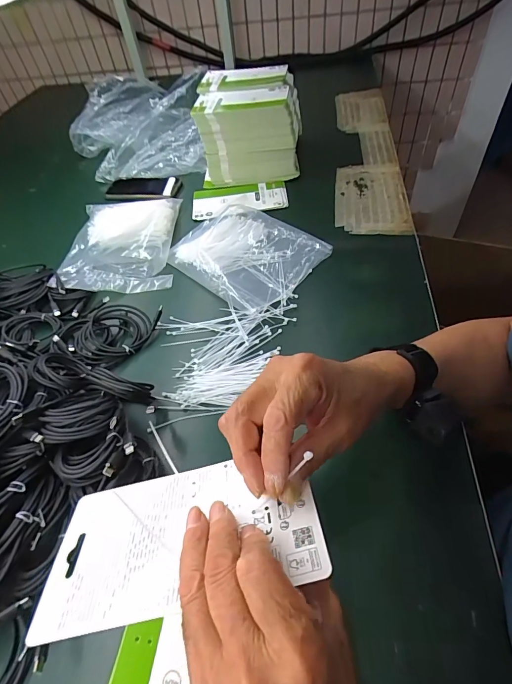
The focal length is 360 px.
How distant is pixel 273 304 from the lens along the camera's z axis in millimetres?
542

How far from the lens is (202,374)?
474 millimetres

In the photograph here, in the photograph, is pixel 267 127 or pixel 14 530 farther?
pixel 267 127

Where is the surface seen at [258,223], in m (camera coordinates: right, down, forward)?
(0.004, -0.212, 0.653)

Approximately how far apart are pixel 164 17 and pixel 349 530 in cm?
148.8

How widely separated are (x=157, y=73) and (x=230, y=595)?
5.411ft

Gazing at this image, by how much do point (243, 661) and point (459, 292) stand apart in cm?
104.9

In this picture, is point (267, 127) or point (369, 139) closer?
point (267, 127)

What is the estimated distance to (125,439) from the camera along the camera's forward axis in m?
0.362

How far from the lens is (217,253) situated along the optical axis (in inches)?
24.33

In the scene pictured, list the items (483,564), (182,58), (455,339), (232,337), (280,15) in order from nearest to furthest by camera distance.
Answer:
(483,564) → (455,339) → (232,337) → (280,15) → (182,58)

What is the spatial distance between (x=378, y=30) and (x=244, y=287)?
3.395 feet

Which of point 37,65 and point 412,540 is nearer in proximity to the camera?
point 412,540

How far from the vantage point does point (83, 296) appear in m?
0.590

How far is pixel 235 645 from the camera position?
0.560 ft

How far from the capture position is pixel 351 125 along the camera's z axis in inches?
35.14

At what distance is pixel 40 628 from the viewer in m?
0.212

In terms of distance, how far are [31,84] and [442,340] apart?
1.818 m

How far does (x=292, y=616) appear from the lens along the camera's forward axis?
0.171 metres

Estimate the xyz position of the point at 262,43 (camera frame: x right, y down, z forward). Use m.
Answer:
(0.022, -0.993, 1.214)

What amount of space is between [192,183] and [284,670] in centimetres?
82.9

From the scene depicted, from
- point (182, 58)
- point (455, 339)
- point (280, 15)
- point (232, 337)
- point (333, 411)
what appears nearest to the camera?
point (333, 411)

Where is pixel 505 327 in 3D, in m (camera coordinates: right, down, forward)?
(0.272, -0.015, 0.398)
